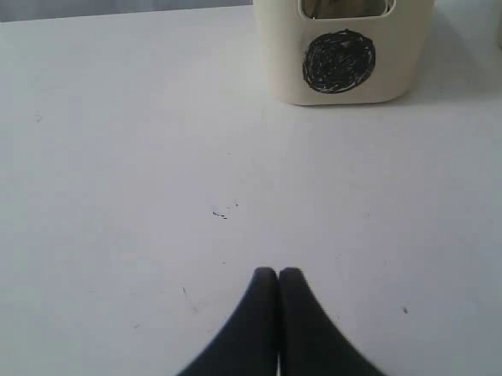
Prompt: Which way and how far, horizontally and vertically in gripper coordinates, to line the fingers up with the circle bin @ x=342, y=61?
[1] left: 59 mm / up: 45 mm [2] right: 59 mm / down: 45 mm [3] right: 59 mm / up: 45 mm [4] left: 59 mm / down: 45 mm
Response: [3] right: 59 mm / up: 45 mm

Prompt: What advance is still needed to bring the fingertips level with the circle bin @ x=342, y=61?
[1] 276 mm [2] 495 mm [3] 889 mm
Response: [1] 276 mm

